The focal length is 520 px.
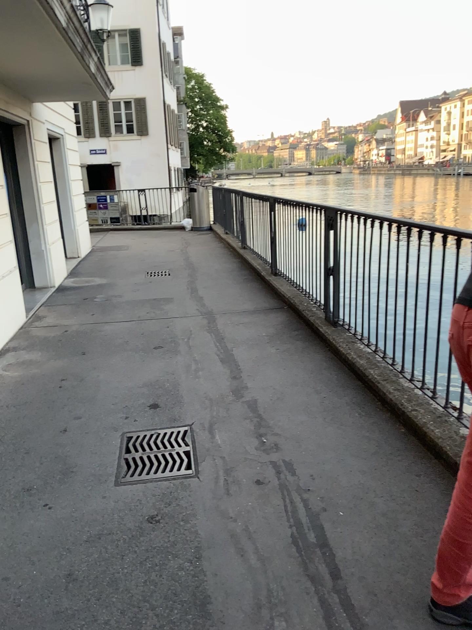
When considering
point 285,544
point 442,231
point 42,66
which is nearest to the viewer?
point 285,544

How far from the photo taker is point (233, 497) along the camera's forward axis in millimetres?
2439

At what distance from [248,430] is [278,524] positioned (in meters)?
0.86

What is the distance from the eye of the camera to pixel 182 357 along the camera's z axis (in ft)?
14.0

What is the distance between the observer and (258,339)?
15.1 feet

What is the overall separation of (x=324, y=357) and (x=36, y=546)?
2.64m

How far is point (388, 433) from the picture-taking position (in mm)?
2951

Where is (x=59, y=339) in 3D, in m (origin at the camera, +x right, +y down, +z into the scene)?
(-1.64, 0.24, 4.82)

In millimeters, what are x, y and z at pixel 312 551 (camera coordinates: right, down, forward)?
(297, 938, 2062)

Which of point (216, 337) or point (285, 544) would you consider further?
point (216, 337)

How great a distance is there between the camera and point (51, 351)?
450 centimetres

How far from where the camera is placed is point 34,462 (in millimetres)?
2795

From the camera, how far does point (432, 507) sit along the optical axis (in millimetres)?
2293

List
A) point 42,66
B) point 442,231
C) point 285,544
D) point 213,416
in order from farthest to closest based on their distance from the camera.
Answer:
1. point 42,66
2. point 213,416
3. point 442,231
4. point 285,544

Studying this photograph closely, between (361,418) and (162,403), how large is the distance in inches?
50.4

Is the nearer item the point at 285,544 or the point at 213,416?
the point at 285,544

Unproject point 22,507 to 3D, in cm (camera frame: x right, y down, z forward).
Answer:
(-100, 90, 242)

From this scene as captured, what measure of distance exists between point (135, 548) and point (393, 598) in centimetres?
101

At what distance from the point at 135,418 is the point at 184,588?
1.48m

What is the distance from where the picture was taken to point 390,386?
126 inches

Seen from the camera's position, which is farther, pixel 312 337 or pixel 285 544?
pixel 312 337

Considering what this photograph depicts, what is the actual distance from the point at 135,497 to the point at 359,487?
1.06m

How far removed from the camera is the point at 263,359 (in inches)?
164
